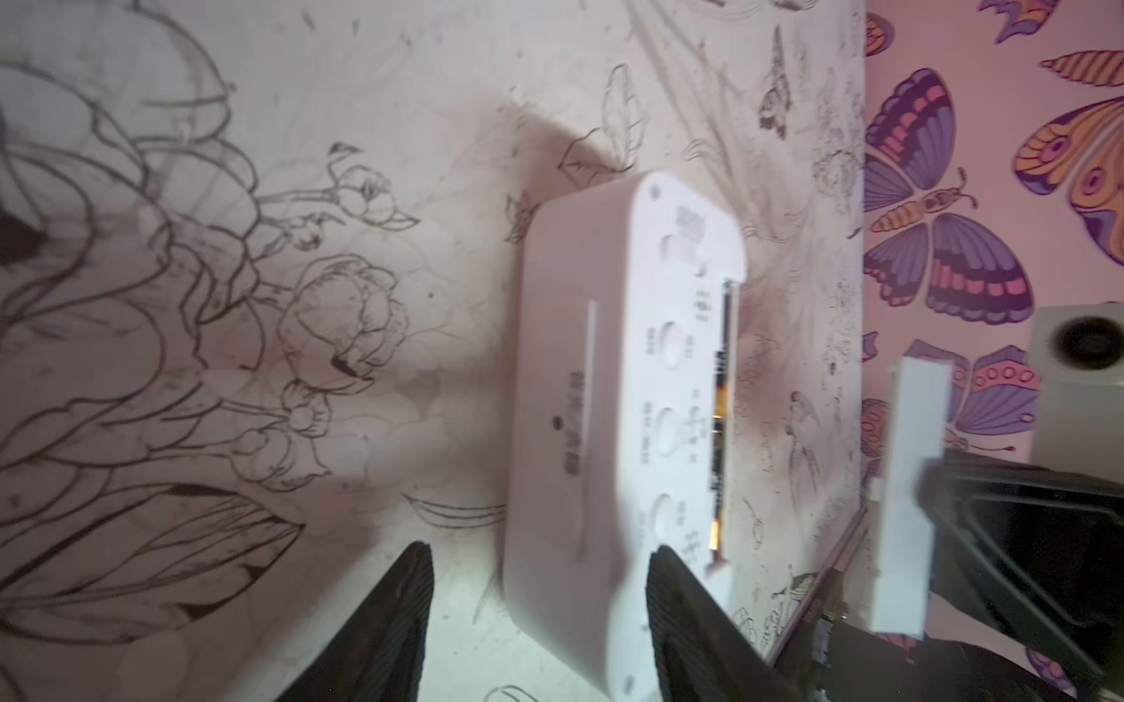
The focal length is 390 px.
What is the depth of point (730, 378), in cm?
14.5
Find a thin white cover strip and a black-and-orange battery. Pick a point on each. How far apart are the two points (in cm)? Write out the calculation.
Thin white cover strip: at (905, 498), depth ≈ 14.7 cm
Black-and-orange battery: at (721, 389), depth ≈ 13.8 cm
Difference across the image ≈ 8.3 cm
Depth difference = 14.7 - 13.8 = 0.9 cm
Distance = √(difference across the image² + depth difference²) = √(8.3² + 0.9²) = 8.3 cm
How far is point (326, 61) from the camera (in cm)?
9.4
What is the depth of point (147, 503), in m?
0.075
